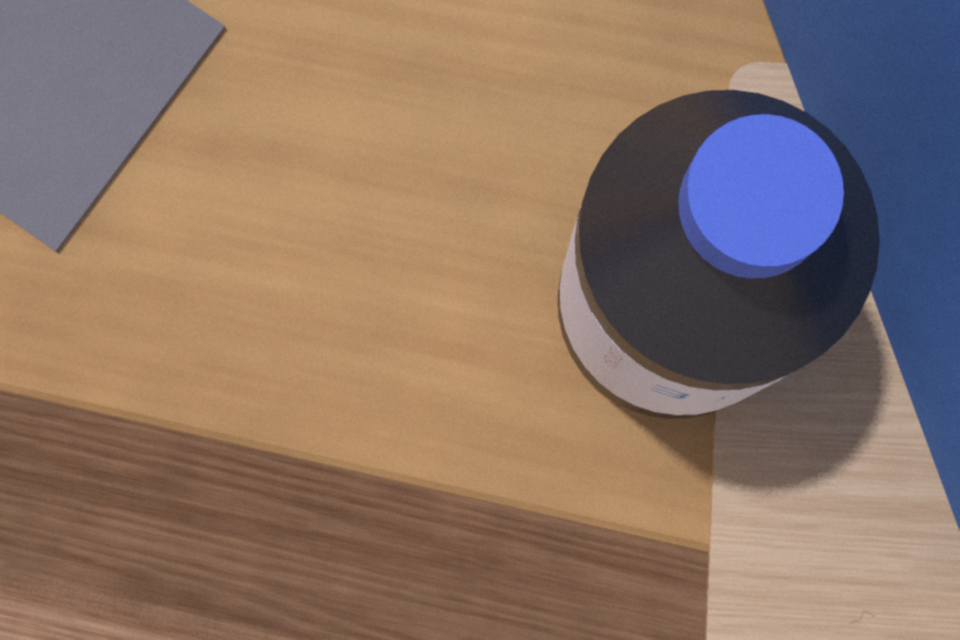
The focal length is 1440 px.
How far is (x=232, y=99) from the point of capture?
42.3cm

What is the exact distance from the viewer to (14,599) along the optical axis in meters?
1.27

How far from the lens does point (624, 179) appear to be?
0.31m

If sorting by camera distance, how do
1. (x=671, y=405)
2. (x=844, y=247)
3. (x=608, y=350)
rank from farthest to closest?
(x=671, y=405) → (x=608, y=350) → (x=844, y=247)

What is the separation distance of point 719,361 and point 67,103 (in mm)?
218

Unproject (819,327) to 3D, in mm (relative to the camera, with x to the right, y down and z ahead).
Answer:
(73, 2, 308)

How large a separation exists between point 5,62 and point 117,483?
3.001 feet

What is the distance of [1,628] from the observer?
127.1cm

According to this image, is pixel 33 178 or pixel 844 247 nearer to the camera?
pixel 844 247

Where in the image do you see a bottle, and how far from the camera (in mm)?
[715, 253], 279 mm

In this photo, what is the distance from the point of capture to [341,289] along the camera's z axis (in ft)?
1.36

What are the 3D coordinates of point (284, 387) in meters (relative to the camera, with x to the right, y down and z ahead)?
(-0.056, 0.019, 0.411)

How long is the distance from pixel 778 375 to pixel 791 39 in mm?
137

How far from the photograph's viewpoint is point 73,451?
50.96 inches

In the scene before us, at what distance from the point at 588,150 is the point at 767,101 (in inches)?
4.21

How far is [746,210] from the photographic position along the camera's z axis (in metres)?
0.28

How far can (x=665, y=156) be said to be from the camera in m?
0.30

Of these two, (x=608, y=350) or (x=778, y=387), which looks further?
(x=778, y=387)
